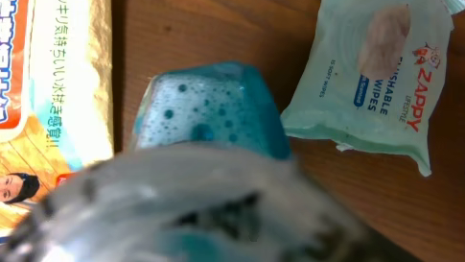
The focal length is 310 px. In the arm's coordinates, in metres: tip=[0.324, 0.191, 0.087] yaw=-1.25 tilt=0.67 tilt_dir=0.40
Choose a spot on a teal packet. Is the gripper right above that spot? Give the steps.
Teal packet: pixel (369, 89)
Spot straight below the gripper: (220, 185)
Offset right in the picture ≈ 0.079 m
Offset up in the picture ≈ 0.051 m
Picture right, in the arm's axes = (cos(yaw), sin(yaw)) = (cos(-1.25), sin(-1.25)) = (0.315, -0.949)
Picture up, in the arm's axes = (-sin(yaw), cos(yaw)) = (0.949, 0.315)
Move = offset right × picture right + offset up × picture up = 0.079 × (0.315, -0.949) + 0.051 × (0.949, 0.315) = (0.073, -0.059) m
Target = tip + move = (0.324, 0.191) + (0.073, -0.059) = (0.397, 0.132) m
Length of the move = √(0.073² + (-0.059)²) = 0.094 m
Lined up (within 0.02 m)? 0.094 ≥ 0.02, so no
